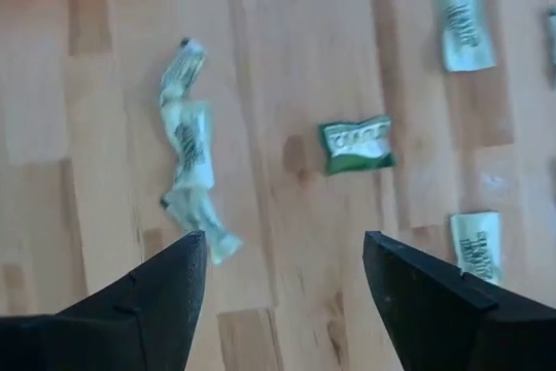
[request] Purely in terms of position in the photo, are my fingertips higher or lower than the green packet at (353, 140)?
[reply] Lower
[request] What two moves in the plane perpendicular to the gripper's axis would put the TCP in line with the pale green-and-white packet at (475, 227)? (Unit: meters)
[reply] Right: 0.139 meters, down: 0.050 meters
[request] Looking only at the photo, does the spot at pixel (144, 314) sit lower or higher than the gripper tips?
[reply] Lower
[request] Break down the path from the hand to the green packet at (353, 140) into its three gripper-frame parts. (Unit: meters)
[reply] Right: 0.054 meters, up: 0.006 meters, forward: 0.125 meters
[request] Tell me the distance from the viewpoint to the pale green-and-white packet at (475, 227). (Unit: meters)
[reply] 0.227 meters
